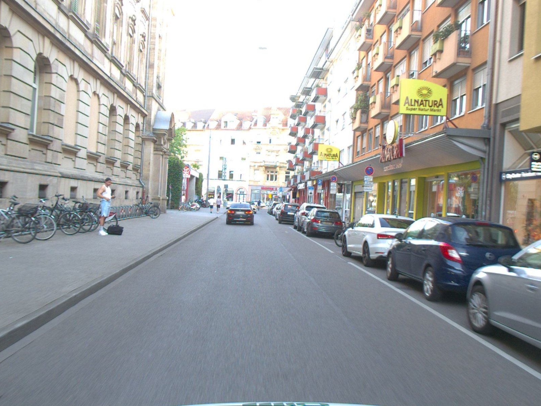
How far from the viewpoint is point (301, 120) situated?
7780 cm

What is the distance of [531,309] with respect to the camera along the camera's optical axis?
615 cm

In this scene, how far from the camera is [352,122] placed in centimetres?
4418

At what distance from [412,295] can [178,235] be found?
39.3ft

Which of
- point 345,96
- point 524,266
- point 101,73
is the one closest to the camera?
point 524,266

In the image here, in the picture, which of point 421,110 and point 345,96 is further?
point 345,96

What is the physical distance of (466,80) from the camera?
828 inches

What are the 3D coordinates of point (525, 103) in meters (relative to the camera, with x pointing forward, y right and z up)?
(14.13, 6.53, 2.44)

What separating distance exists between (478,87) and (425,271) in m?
12.1

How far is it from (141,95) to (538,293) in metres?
32.9

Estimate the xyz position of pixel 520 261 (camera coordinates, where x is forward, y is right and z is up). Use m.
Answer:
(6.61, 2.99, -0.67)

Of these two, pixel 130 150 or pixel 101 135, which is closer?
pixel 101 135

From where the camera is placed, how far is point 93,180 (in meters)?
24.9

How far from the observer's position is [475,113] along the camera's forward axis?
19718 millimetres

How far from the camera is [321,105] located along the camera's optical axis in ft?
208

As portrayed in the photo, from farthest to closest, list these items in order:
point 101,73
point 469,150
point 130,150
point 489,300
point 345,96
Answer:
point 345,96 → point 130,150 → point 101,73 → point 469,150 → point 489,300

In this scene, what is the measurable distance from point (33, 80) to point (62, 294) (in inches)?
497

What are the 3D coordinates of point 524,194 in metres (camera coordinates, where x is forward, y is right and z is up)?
(17.68, 8.13, 0.27)

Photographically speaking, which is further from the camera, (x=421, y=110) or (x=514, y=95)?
(x=421, y=110)

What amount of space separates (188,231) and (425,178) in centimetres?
1140

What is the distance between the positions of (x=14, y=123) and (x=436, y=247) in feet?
43.8

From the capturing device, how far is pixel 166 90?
1693 inches

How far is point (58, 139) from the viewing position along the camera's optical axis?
20.8 metres
